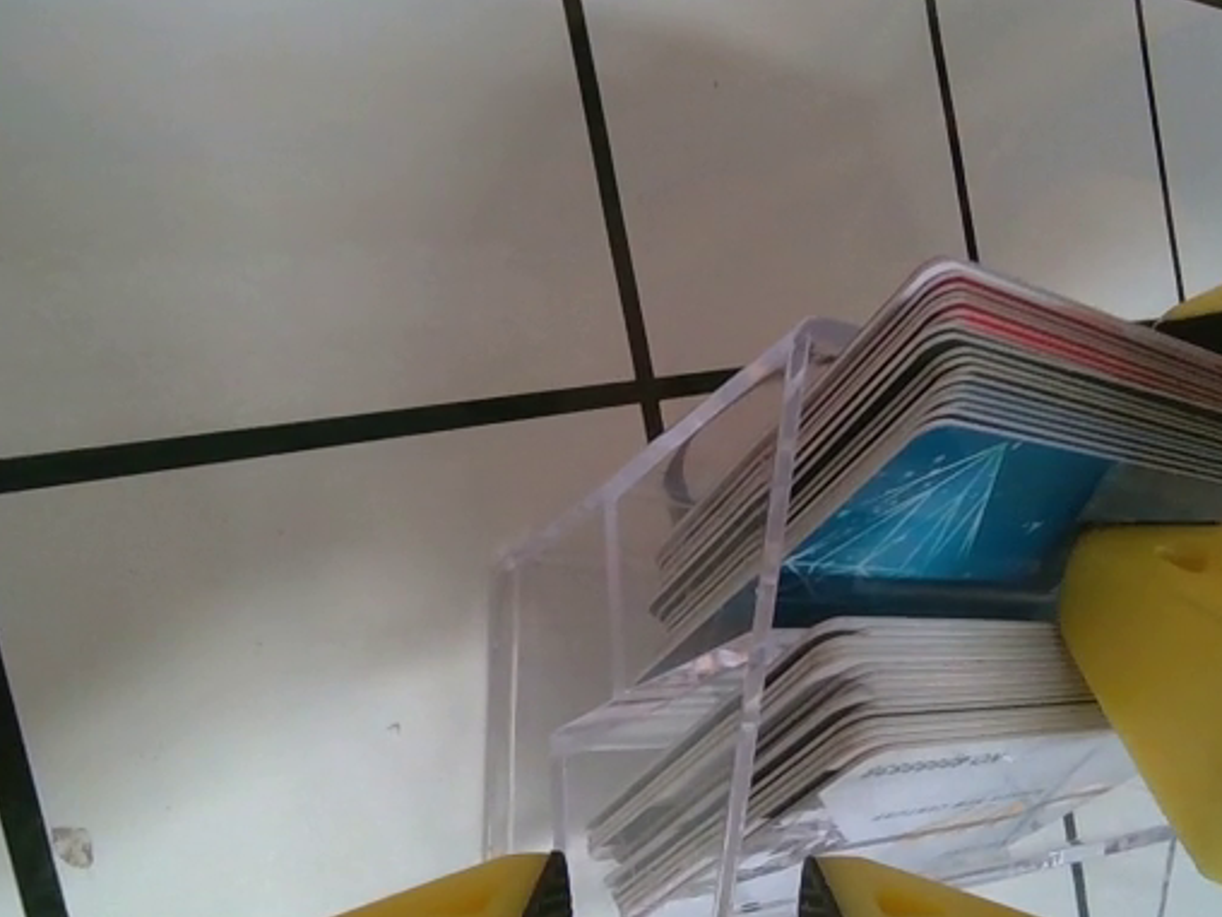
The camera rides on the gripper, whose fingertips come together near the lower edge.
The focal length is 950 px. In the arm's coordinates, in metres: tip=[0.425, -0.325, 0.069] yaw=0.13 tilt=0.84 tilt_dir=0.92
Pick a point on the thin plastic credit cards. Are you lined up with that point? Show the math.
Thin plastic credit cards: at (989, 429)
Where the gripper would land if it went straight down: (442, 816)
Error right in the image ≈ 0.020 m
Error up in the image ≈ 0.046 m
Image right, in the arm's axes = (cos(yaw), sin(yaw)) = (cos(0.13), sin(0.13)) = (0.992, 0.130)
Image up, in the arm's axes = (-sin(yaw), cos(yaw)) = (-0.130, 0.992)
Move = error right * image right + error up * image up = 0.020 * (0.992, 0.130) + 0.046 * (-0.130, 0.992) = (0.014, 0.048) m
Goal = tip + move = (0.425, -0.325) + (0.014, 0.048) = (0.439, -0.277) m
Distance to move = sqrt(0.014^2 + 0.048^2) = 0.050 m
Lined up (within 0.02 m)? 0.050 >= 0.02, so no
